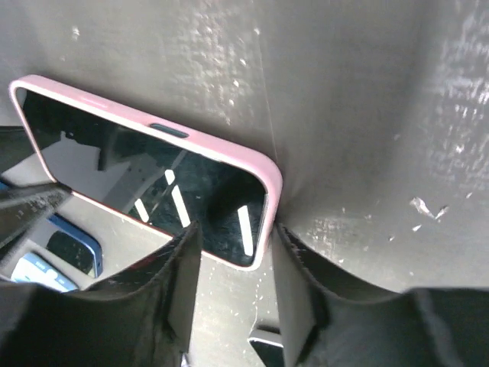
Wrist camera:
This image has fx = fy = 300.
Counting only the direction the gripper points, the pink-cased phone is ahead of the jaw tips by 1cm.
